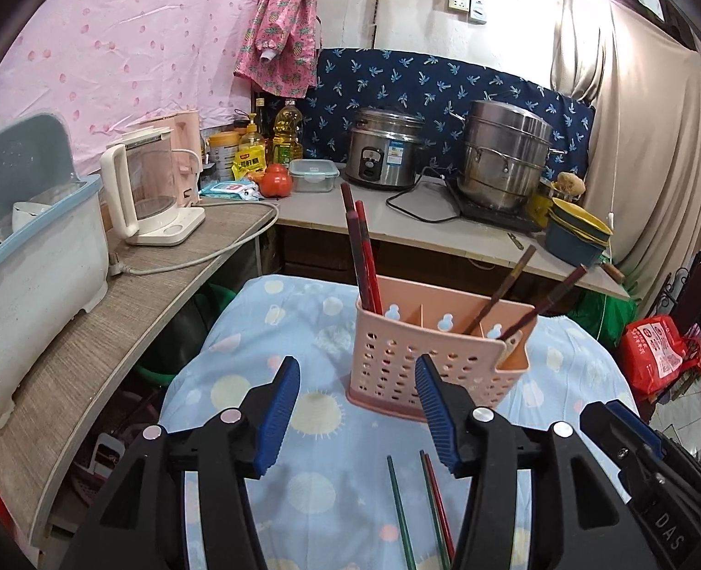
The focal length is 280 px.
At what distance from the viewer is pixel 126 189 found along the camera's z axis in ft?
1.185

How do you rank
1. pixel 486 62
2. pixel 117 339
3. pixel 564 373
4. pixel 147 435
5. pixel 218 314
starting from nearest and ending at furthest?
pixel 147 435, pixel 117 339, pixel 564 373, pixel 218 314, pixel 486 62

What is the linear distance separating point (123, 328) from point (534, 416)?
0.567 m

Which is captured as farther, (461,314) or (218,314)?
(218,314)

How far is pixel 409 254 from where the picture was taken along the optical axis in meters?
0.745

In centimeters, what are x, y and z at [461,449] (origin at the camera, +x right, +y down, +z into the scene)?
(3.1, 4.6, 6.4)

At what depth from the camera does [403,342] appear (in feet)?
0.785

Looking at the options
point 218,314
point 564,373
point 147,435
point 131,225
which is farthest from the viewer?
point 218,314

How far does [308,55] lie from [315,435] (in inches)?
45.07

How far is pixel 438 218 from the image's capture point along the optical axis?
747 millimetres

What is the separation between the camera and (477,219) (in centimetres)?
77.5

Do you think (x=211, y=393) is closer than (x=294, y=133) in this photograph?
Yes

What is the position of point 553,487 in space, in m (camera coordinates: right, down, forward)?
(0.051, 0.051, 0.043)

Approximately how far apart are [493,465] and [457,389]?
39 millimetres

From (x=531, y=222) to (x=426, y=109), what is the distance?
589mm

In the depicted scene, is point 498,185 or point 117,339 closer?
point 117,339

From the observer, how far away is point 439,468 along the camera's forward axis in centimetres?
24.9

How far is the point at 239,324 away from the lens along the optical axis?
15.47 inches

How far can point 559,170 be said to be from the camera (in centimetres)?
83.4

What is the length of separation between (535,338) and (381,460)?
1.045 ft

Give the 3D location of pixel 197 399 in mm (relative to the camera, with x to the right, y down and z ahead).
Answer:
(-190, 141, 293)

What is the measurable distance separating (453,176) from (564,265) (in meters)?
0.653

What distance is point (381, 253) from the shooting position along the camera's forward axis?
2.488 ft
